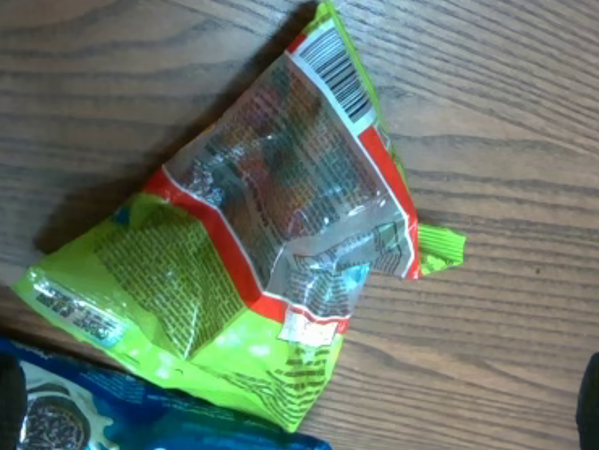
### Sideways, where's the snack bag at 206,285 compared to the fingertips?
Left by 3.3cm.

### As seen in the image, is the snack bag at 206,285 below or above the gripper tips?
Above.

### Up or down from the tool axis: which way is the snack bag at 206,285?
Down.

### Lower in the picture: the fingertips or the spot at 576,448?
The spot at 576,448.

